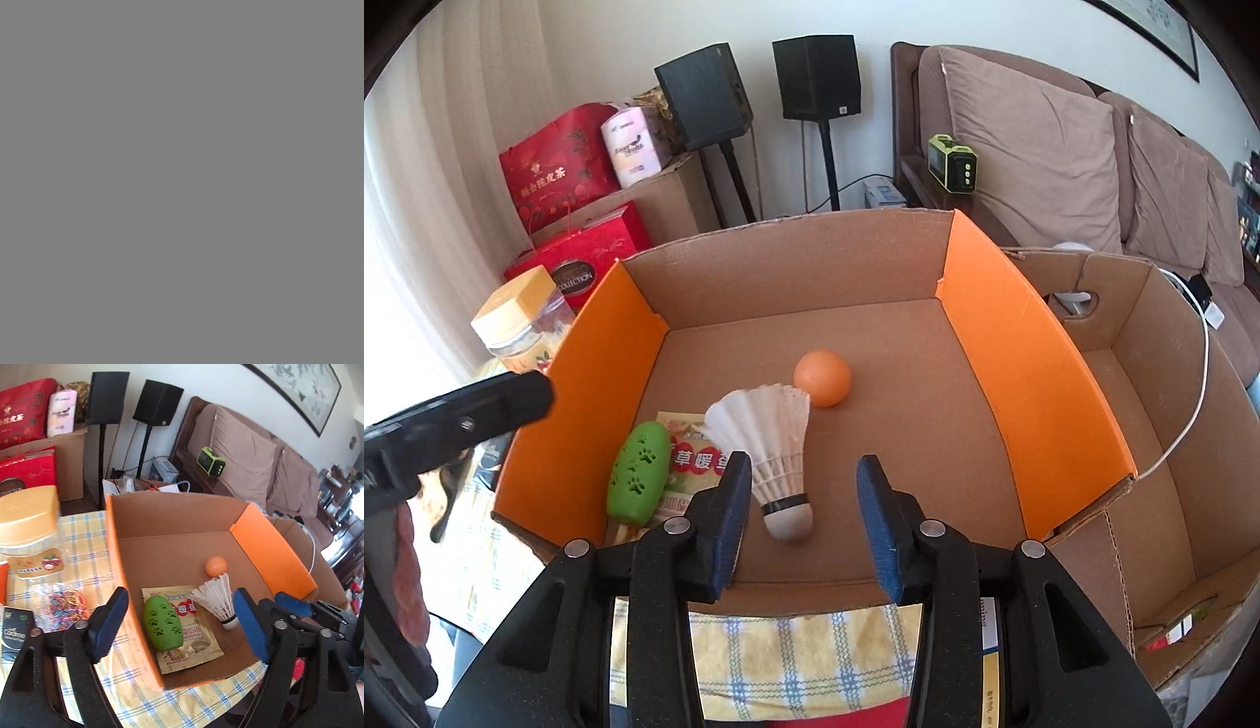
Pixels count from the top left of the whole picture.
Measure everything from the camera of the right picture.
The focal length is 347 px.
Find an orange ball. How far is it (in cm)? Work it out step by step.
Location: (824, 377)
Opposite edges: (805, 355), (843, 401)
Size in the image = √((843 − 805)² + (401 − 355)²) = 60 px
Actual size ≈ 4.0 cm
Depth = focal length × actual size ÷ size in the image = 347 × 4.0 ÷ 60 = 23.1 cm
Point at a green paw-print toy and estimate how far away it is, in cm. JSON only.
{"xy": [638, 474], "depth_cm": 19.0}
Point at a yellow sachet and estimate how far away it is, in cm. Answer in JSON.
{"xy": [688, 441], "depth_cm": 23.5}
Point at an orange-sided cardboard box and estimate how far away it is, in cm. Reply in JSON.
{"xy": [1025, 360], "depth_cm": 17.3}
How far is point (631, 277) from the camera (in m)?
0.28
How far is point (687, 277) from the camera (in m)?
0.29
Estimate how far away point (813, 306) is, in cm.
31.5
